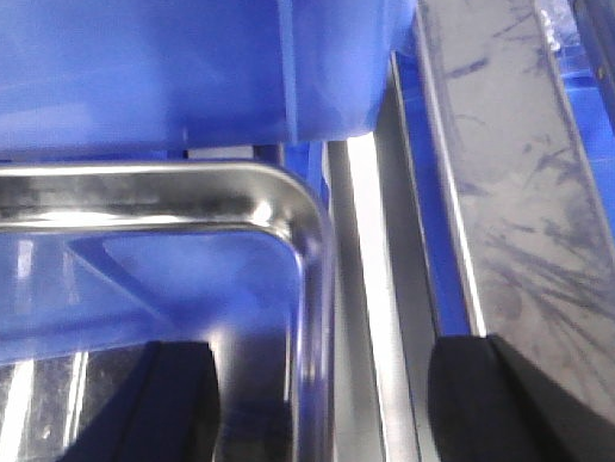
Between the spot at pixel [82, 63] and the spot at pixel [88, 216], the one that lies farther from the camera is the spot at pixel [88, 216].
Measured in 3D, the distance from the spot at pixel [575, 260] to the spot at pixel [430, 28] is 85 mm.
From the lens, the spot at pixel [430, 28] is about 186 mm away.
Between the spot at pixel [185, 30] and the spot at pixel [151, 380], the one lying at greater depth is the spot at pixel [185, 30].
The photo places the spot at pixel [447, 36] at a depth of 184 mm.
